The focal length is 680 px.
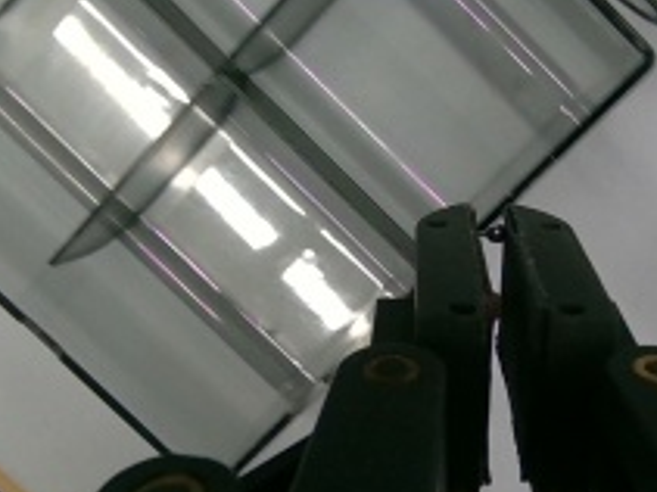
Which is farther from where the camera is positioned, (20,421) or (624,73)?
(20,421)

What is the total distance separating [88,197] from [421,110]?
0.291 feet

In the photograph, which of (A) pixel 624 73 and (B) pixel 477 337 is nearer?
(B) pixel 477 337

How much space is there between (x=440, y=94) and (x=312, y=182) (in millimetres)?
38

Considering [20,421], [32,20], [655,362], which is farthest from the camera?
[20,421]

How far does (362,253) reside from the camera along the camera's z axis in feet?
0.566

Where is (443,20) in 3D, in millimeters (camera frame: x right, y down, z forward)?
(28, -54, 158)

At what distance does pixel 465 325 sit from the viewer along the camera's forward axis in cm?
7.5

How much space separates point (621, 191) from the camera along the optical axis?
157 millimetres

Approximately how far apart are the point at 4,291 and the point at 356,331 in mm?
95

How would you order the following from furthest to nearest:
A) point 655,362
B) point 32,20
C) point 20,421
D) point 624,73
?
point 20,421 > point 32,20 > point 624,73 > point 655,362

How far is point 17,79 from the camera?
7.20 inches

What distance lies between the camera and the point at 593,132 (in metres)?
0.156

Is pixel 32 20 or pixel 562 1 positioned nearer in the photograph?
pixel 562 1

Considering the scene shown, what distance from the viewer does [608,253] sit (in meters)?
0.160

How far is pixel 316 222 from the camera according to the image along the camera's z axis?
0.569 feet

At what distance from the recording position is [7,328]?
0.645 ft

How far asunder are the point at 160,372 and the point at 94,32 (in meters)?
0.088

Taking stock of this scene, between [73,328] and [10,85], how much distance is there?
0.211 feet

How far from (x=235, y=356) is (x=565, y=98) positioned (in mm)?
107

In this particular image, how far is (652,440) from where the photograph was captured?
5.8 centimetres

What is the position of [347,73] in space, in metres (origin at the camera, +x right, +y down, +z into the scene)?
(0.005, -0.042, 0.165)

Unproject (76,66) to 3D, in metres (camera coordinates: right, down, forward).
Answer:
(-0.062, -0.045, 0.179)
